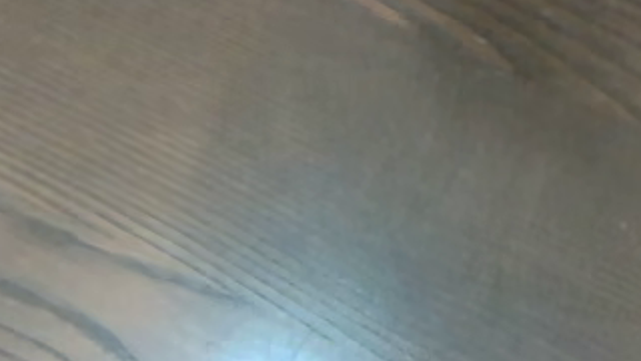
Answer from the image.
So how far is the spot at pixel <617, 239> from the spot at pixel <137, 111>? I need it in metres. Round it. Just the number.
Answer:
0.29
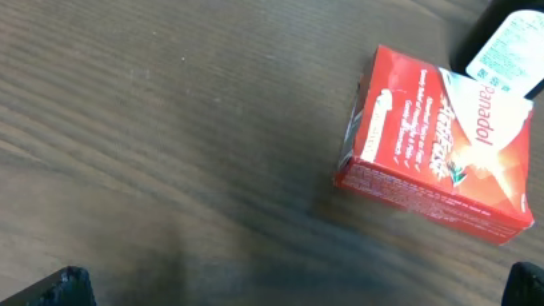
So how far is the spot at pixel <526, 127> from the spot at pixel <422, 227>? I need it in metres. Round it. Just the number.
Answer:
0.07
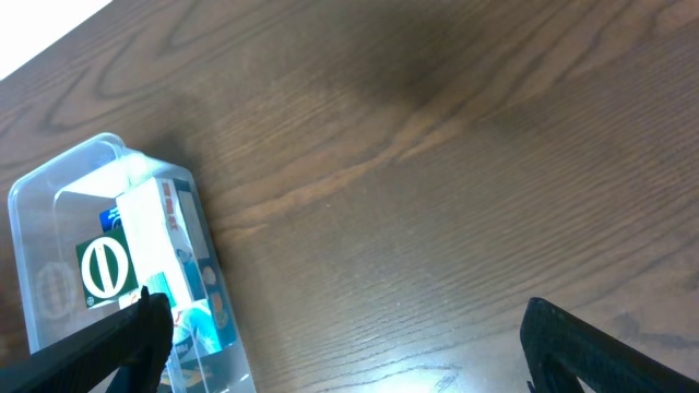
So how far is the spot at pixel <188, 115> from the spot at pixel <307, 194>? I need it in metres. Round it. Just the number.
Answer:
0.17
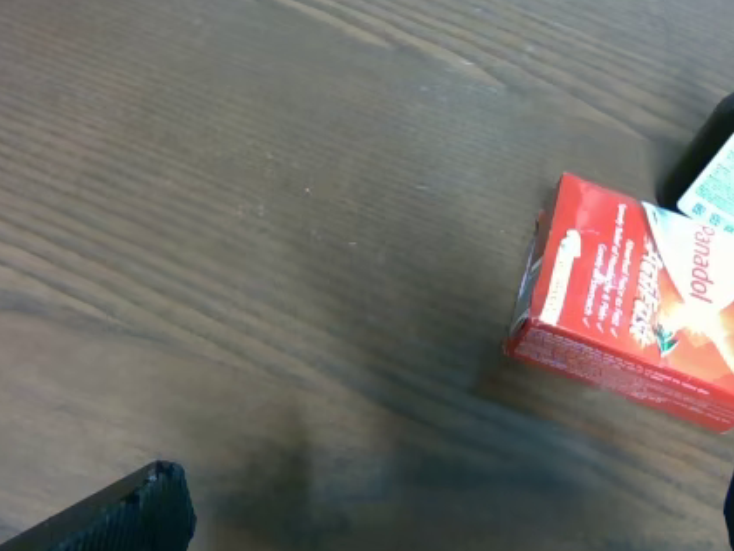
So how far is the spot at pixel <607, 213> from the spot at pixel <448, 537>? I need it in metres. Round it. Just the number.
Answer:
0.13
